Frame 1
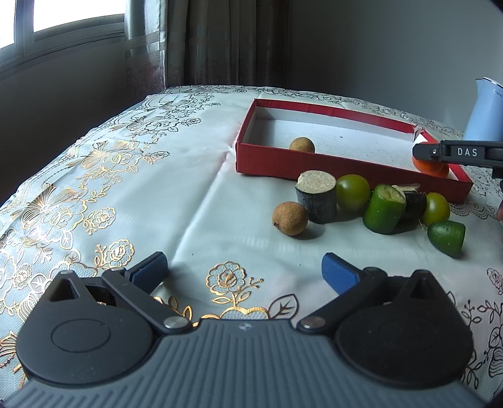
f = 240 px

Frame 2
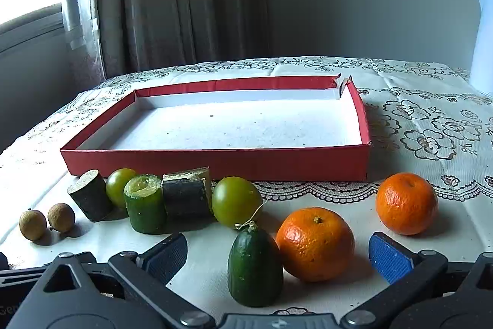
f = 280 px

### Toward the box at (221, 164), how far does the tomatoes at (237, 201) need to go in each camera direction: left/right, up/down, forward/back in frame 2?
left: 1.9 cm; up: 2.5 cm; forward: 4.2 cm

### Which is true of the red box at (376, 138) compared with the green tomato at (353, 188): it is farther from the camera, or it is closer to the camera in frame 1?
farther

